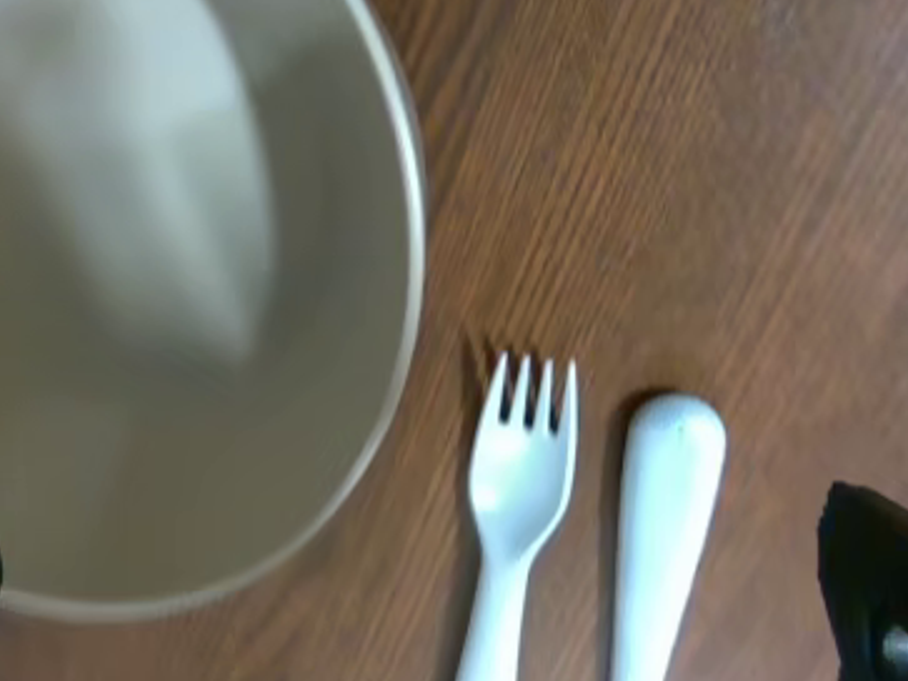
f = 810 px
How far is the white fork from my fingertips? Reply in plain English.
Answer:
Measured at the fingertips, my distance to the white fork is 11 cm.
